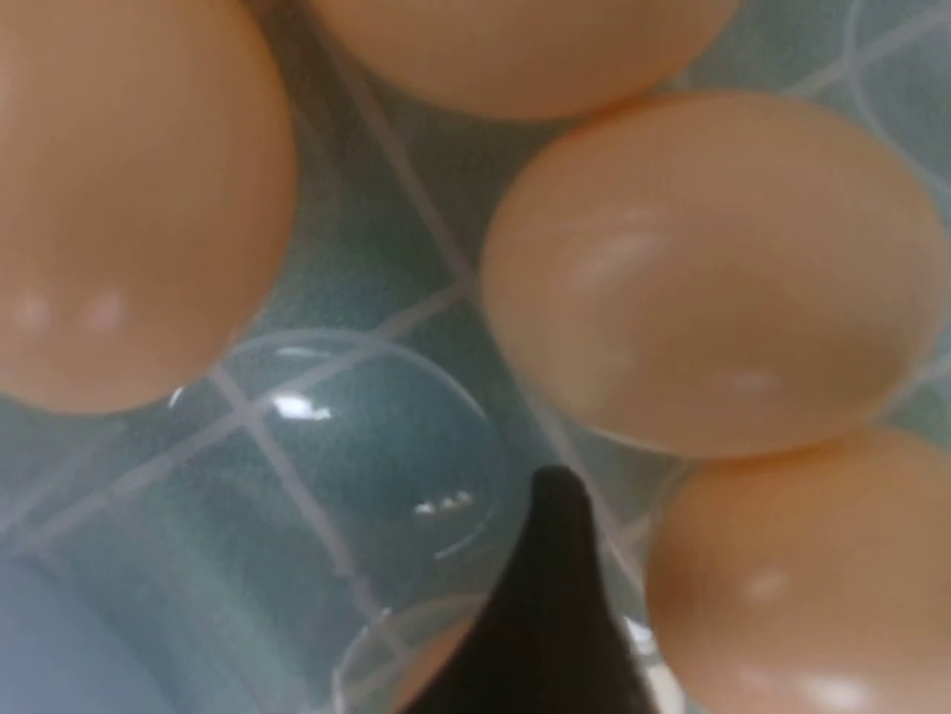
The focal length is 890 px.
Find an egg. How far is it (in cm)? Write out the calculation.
Pixel: (715, 268)
Edges: (714, 92), (714, 455)
Apparent span = 455 - 92 = 363 px
Physical span ≈ 4.2 cm
Distance = focal length * physical span / apparent span = 890 * 4.2 / 363 = 10.3 cm
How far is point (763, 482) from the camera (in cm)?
11.3
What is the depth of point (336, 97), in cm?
12.9
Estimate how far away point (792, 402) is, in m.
0.10
